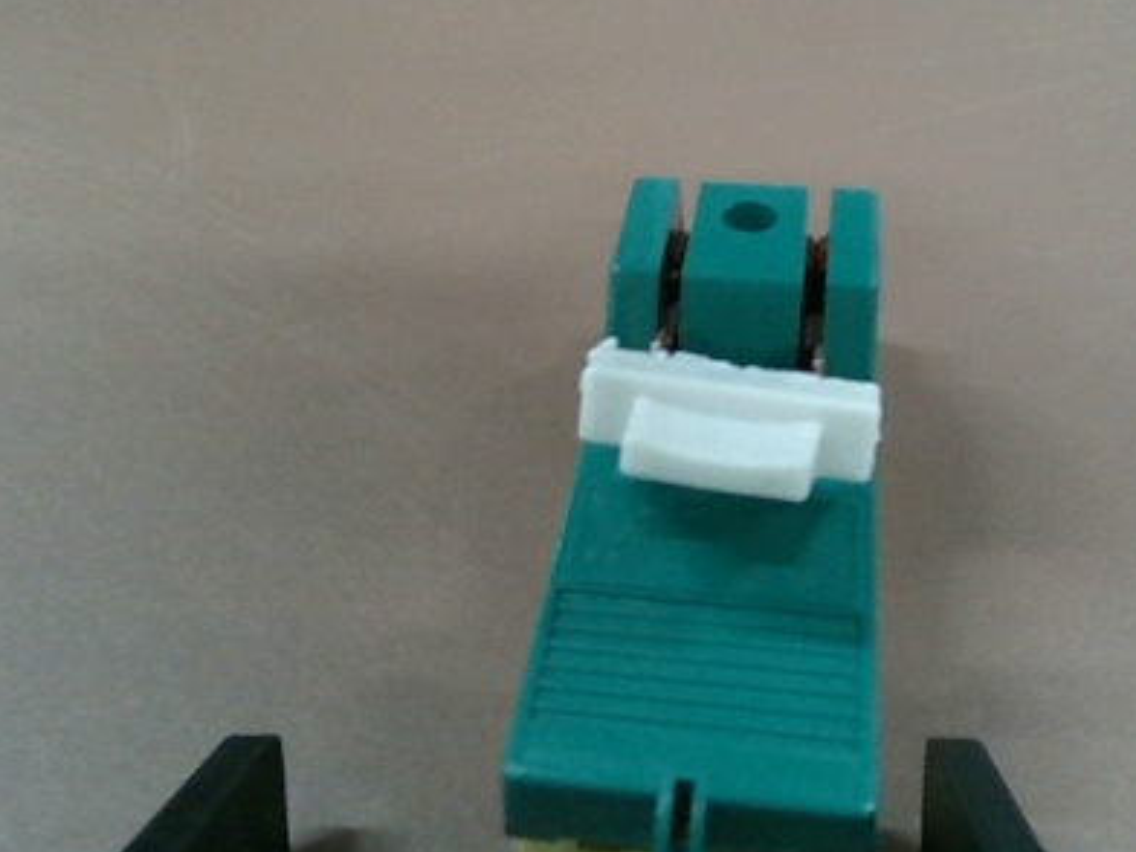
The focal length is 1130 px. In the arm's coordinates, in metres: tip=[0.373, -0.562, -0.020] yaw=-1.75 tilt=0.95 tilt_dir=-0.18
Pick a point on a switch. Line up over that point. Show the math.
Switch: pixel (708, 633)
Going straight down, the gripper lands at: (605, 808)
Error right in the picture ≈ 0.015 m
Error up in the picture ≈ 0.002 m
Picture right, in the arm's axes = (cos(yaw), sin(yaw)) = (cos(-1.75), sin(-1.75)) = (-0.178, -0.984)
Picture up, in the arm's axes = (-sin(yaw), cos(yaw)) = (0.984, -0.178)
Move = error right · picture right + error up · picture up = 0.015 · (-0.178, -0.984) + 0.002 · (0.984, -0.178) = (-0.001, -0.015) m
Goal = tip + move = (0.373, -0.562) + (-0.001, -0.015) = (0.372, -0.577) m
Length of the move = √((-0.001)² + (-0.015)²) = 0.015 m
Lined up before the move (within 0.02 m)? 0.015 < 0.02, so yes
